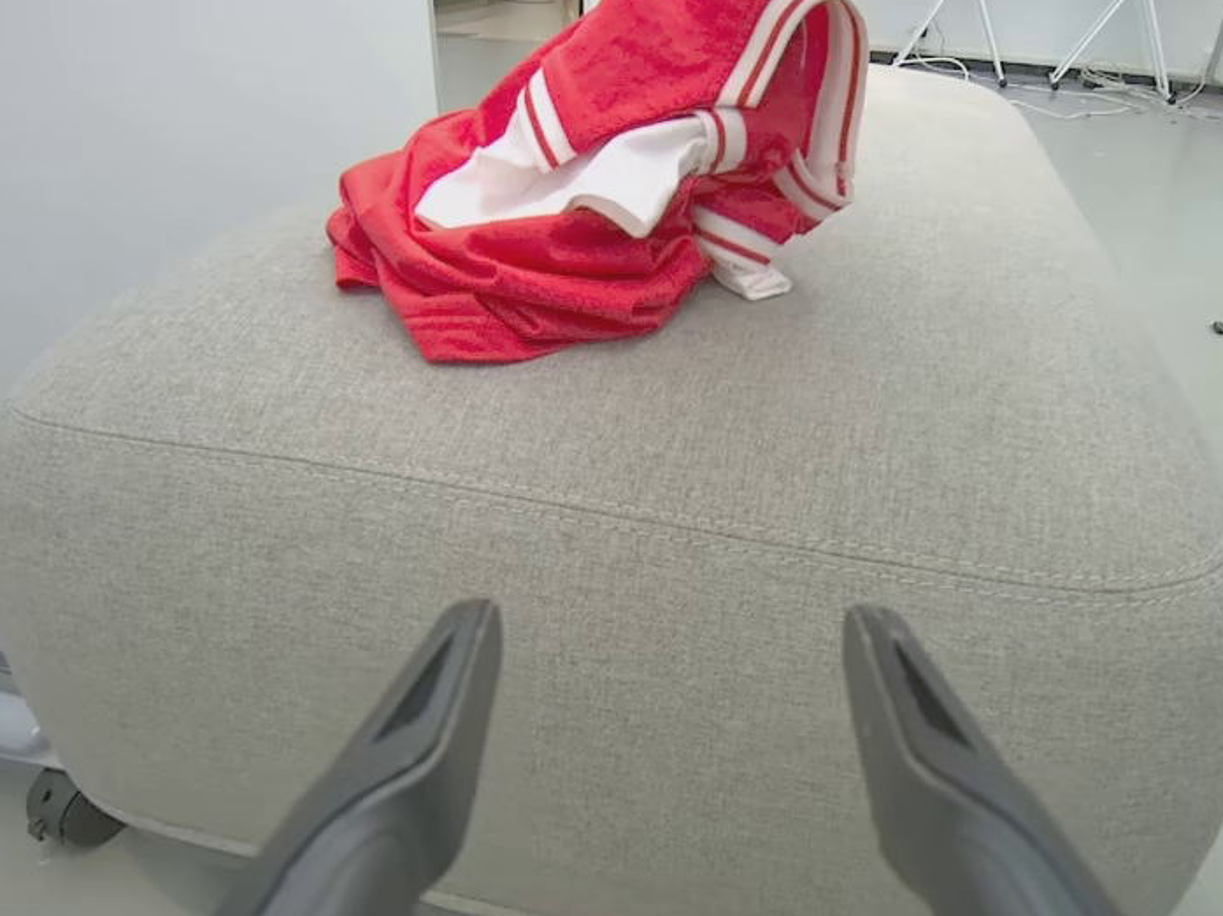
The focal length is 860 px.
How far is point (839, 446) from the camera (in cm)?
30.2
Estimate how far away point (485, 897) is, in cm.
38.8
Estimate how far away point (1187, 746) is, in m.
0.283
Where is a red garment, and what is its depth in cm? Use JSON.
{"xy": [734, 50], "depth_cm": 32.3}
